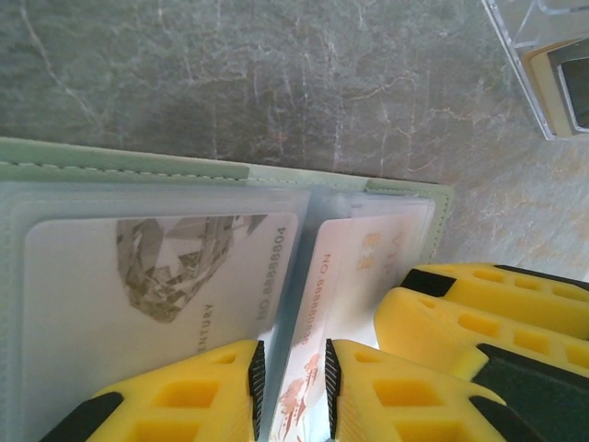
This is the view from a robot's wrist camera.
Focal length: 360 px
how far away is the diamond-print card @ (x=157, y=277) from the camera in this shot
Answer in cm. Around 6.5 cm
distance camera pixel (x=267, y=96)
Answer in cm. Around 8.1 cm
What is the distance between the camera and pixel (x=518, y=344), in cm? Around 9.5 cm
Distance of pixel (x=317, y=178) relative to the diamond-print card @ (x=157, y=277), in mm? Around 51 mm
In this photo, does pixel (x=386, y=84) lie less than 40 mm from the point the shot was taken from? No
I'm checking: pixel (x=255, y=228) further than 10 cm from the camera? No
